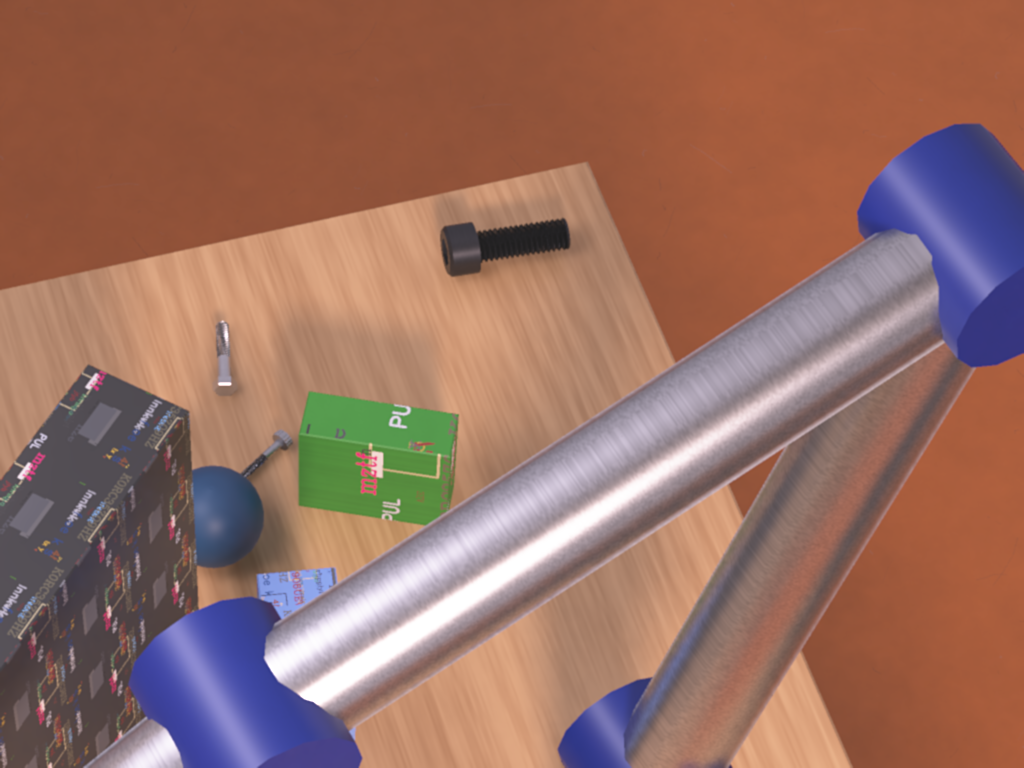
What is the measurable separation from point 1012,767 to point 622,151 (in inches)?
29.99

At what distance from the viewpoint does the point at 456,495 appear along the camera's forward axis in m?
1.841

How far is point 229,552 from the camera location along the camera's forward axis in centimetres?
177.2

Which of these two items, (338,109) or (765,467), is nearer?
(765,467)

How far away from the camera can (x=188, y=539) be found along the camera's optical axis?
1608 mm

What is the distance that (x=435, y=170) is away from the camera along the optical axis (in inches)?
125.28

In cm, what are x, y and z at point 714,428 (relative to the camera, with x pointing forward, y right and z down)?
(124.7, 7.8, 1.7)

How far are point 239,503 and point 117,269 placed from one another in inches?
8.76

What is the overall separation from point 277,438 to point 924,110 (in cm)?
154.9

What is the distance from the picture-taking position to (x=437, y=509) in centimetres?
181.2

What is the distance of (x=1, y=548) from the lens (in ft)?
4.845

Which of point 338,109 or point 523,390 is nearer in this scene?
point 523,390

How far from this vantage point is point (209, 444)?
185.3 cm

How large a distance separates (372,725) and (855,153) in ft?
5.208

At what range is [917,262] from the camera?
49.31 inches

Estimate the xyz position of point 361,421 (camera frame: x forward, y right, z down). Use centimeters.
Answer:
(178.0, -8.3, 2.1)

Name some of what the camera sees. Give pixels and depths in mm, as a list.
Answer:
- box [376,458]: 1781 mm

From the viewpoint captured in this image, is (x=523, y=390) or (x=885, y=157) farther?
(x=885, y=157)
